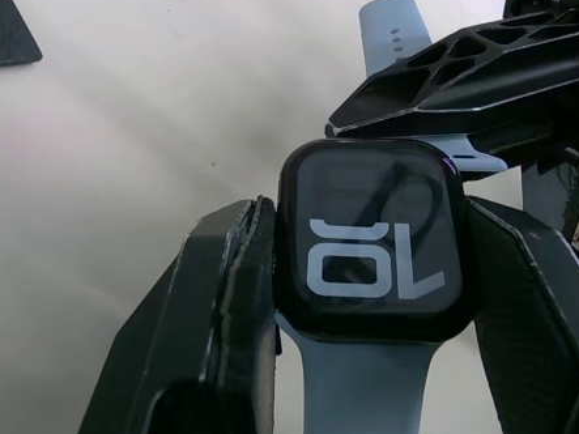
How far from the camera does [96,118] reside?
146 mm

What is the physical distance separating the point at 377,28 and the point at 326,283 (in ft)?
0.368

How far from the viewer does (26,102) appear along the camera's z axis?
0.441ft

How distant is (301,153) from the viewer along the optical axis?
0.325 ft

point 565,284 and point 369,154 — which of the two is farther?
point 369,154

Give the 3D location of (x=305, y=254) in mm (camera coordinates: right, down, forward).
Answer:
(3, 6, 89)

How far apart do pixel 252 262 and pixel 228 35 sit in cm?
13.9

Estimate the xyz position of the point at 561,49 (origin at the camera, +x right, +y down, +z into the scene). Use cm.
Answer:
(6.3, -3.9, 11.2)

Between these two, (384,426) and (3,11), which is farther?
(3,11)

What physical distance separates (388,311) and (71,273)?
0.266 ft

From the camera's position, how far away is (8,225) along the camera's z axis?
122mm

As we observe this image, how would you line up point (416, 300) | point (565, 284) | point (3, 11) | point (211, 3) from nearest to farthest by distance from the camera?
point (565, 284) < point (416, 300) < point (3, 11) < point (211, 3)

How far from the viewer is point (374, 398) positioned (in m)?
0.088

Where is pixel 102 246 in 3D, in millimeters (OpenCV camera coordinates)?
(-48, 7, 135)

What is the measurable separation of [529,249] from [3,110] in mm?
125

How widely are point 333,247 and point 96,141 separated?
0.086 meters

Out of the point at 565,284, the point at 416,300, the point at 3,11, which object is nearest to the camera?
the point at 565,284

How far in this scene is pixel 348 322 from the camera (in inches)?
3.30

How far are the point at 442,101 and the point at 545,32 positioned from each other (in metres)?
0.038

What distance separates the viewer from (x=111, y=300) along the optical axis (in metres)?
0.132

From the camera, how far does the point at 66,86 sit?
14.3cm

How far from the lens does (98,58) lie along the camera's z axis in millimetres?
152

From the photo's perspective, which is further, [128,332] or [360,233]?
[360,233]
